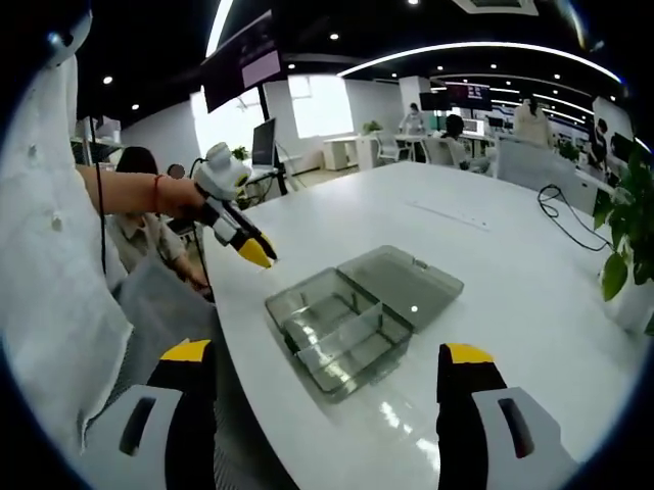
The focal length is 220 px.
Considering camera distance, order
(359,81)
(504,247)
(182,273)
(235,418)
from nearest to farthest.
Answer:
(235,418) → (504,247) → (182,273) → (359,81)

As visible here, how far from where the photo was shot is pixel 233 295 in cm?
37.0

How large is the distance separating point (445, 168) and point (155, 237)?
143.2 centimetres

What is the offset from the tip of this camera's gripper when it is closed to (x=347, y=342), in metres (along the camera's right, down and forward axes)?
(0.019, 0.047, 0.113)

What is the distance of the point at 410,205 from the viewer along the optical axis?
1.945ft

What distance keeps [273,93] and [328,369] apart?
5.560 meters

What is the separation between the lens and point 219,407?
180mm

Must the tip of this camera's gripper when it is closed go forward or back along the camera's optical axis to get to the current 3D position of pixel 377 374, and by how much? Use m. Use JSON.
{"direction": "forward", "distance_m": 0.082}

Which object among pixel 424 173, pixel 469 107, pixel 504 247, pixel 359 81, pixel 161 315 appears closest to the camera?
pixel 161 315

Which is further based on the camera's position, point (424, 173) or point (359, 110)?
point (359, 110)

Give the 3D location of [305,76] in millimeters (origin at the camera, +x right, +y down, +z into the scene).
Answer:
(-576, -4370, 4115)

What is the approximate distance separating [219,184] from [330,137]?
557.0 cm

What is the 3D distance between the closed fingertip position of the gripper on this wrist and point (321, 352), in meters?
0.104

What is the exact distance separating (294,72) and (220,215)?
18.872 feet

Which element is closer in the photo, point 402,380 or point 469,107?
point 402,380

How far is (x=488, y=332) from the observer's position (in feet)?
0.690

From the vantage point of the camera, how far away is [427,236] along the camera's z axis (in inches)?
17.20

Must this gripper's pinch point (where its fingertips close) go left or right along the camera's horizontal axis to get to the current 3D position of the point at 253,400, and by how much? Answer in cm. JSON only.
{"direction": "left", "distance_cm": 8.9}

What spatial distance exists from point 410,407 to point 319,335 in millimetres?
149

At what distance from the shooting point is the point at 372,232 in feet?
1.603

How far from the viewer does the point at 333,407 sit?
7.15 inches

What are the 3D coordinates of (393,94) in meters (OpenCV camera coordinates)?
(2.052, -4.856, 5.240)

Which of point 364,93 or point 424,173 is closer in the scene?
point 424,173

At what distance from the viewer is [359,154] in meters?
3.926

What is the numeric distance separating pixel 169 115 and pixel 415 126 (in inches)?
206.21

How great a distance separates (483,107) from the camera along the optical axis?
1.587 m

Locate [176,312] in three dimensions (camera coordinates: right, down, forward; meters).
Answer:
(-0.219, 0.091, 0.248)
